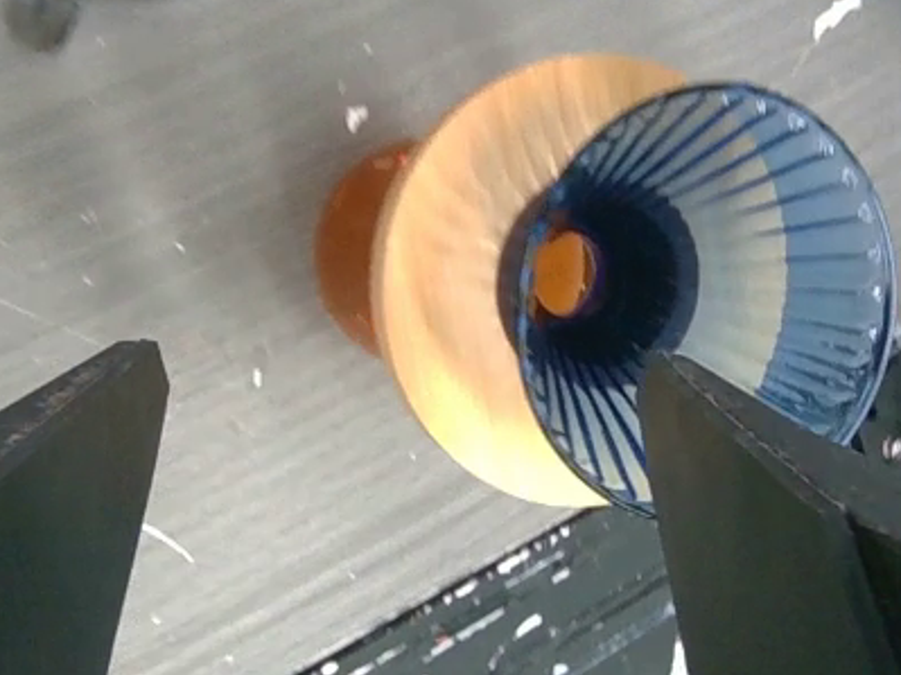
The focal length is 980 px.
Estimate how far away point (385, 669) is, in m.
0.40
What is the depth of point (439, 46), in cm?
38.8
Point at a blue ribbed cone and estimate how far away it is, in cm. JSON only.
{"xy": [712, 195], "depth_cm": 24.6}
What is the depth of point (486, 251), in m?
0.25
